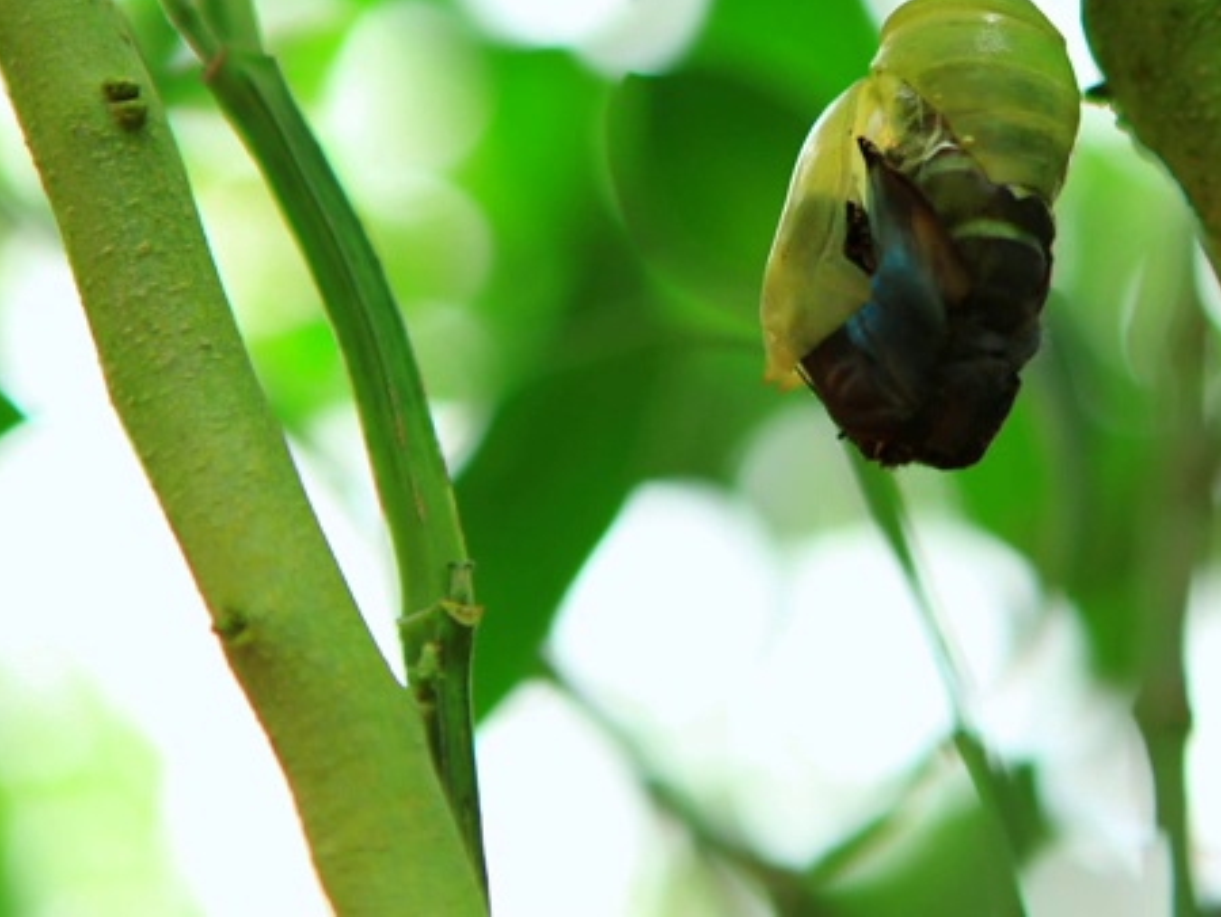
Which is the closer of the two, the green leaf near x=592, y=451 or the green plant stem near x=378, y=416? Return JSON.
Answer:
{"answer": "green plant stem"}
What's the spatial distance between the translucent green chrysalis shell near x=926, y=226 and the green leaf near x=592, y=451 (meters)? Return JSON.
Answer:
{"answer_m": 0.100}
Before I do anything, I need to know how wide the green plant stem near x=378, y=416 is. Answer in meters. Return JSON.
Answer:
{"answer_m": 0.004}
